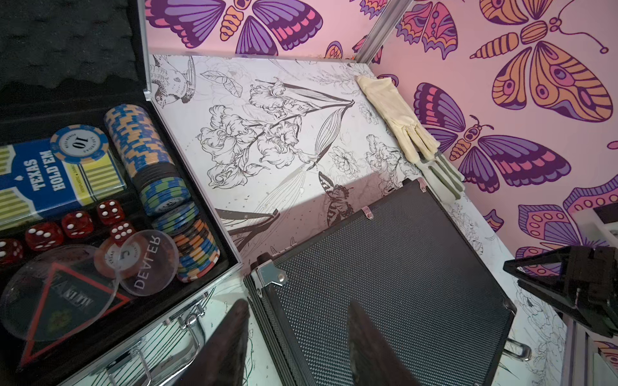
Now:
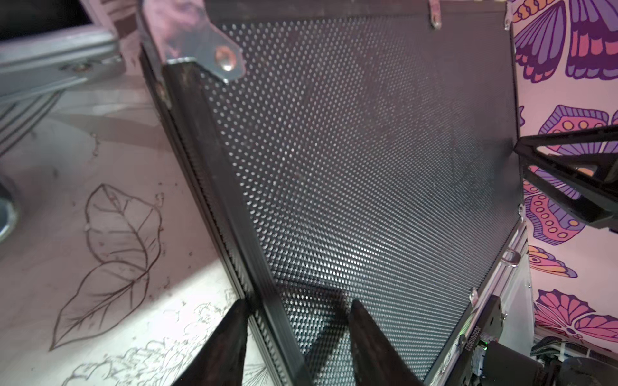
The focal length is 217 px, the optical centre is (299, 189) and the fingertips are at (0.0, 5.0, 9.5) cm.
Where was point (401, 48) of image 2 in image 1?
[355, 238]
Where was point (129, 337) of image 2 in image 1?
out of view
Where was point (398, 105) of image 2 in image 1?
[367, 266]
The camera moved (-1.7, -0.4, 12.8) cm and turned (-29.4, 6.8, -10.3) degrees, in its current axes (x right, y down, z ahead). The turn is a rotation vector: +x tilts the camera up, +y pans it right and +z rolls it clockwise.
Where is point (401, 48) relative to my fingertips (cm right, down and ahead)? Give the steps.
Match in image 1: (355, 238)
Lens distortion: small, but non-square pixels can throw off triangulation
Estimated depth ≈ 11.5 cm
Right of the camera ≈ 5.4 cm
Down from the camera ≈ -7.0 cm
Offset = (right, down, depth) − fingertips = (5.4, -7.0, 11.5) − (0.0, 5.0, 9.5) = (5.4, -12.0, 2.0) cm
Between the fingers? no
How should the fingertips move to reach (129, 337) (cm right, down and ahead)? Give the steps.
Match in image 1: out of view, so can't triangulate
Estimated depth ≈ 10.2 cm
Right of the camera ≈ -8.0 cm
Down from the camera ≈ 6.6 cm
Offset = (right, down, depth) − fingertips = (-8.0, 6.6, 10.2) − (0.0, 5.0, 9.5) = (-8.0, 1.6, 0.7) cm
Between the fingers? no
